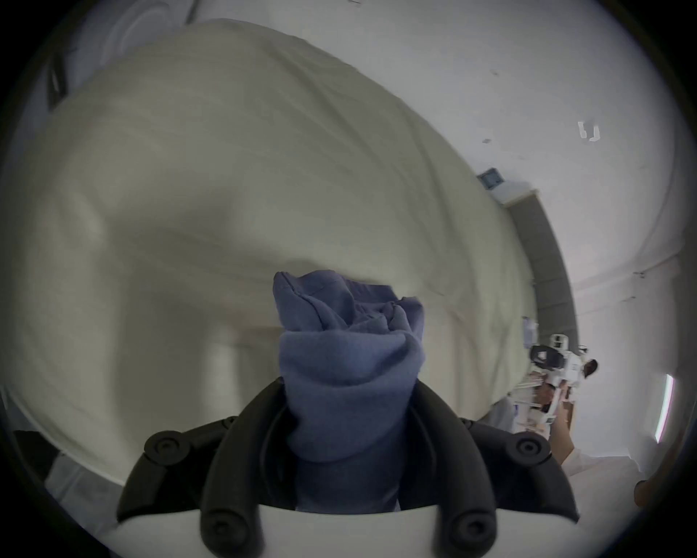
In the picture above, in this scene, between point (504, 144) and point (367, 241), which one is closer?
point (367, 241)

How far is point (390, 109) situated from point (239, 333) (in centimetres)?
62.6

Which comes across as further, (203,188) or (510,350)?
(510,350)

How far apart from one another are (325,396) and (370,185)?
265 mm

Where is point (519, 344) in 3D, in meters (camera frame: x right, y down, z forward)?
(0.619, 0.233, 0.559)

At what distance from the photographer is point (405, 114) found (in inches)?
19.68

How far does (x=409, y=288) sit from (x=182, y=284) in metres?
0.24

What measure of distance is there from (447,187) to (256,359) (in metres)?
0.52

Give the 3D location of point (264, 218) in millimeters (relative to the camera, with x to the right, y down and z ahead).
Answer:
(-75, -55, 171)

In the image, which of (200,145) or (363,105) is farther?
(363,105)

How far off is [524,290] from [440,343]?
0.86m

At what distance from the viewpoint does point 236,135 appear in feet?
0.56

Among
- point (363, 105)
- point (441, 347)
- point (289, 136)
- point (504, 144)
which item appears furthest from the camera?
point (504, 144)

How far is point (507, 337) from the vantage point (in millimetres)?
471

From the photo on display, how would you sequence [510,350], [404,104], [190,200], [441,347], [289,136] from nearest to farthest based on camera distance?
1. [190,200]
2. [289,136]
3. [441,347]
4. [510,350]
5. [404,104]

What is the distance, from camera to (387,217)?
0.27 m

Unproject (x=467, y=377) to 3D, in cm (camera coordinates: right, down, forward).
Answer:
(20.0, 16.6, 28.9)

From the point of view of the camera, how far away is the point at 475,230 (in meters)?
0.48

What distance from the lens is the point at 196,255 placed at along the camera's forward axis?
131mm

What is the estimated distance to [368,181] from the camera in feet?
0.87

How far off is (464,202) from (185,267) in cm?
61.7

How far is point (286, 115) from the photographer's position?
0.21m

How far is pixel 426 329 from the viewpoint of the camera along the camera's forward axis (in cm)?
25.2
